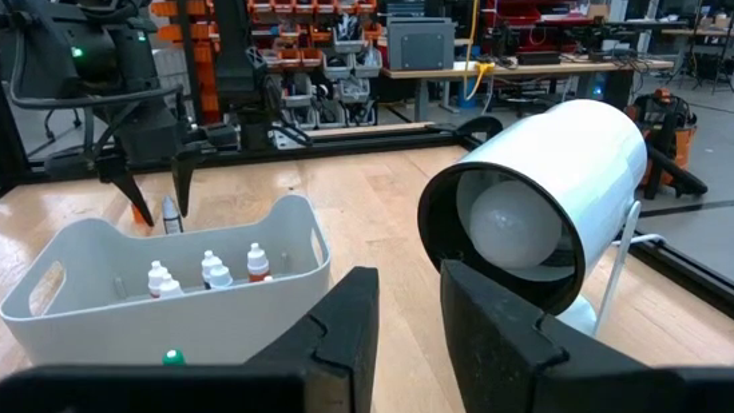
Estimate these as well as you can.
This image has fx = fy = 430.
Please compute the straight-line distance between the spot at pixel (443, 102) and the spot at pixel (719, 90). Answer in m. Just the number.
3.42
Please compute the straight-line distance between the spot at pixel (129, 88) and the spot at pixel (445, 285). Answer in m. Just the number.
0.38
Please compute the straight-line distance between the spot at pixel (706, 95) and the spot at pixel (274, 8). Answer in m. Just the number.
4.32
